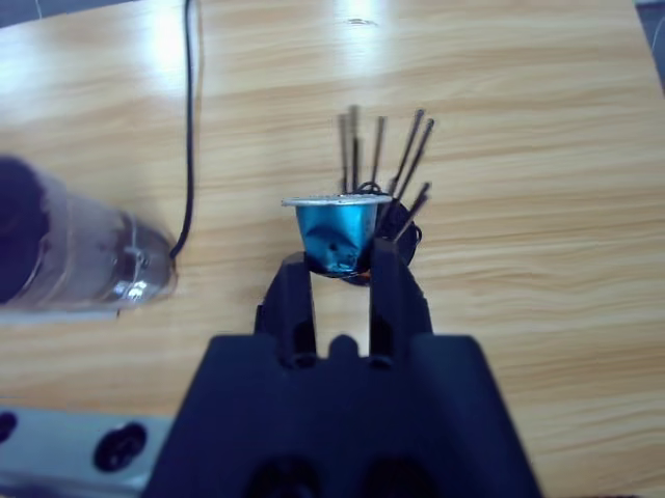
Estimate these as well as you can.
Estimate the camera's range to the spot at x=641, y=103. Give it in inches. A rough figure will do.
15 inches

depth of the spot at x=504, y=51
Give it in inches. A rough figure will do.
15 inches

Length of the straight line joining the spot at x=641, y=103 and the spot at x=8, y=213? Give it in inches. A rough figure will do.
25 inches

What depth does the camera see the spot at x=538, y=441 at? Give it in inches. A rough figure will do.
13 inches

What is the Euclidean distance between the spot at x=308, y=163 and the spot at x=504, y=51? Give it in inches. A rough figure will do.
11 inches

